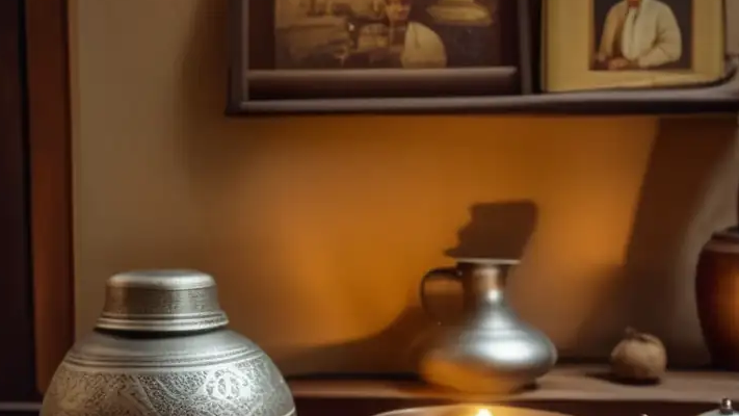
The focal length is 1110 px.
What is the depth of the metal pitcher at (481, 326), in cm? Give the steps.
Endpoints: (422, 354), (557, 354)
Real size ≈ 19.6 cm
Size in the image = 557 - 422 = 135 px
Distance from the camera = focal length × real size / size in the image = 1110 × 19.6 / 135 = 161.2 cm
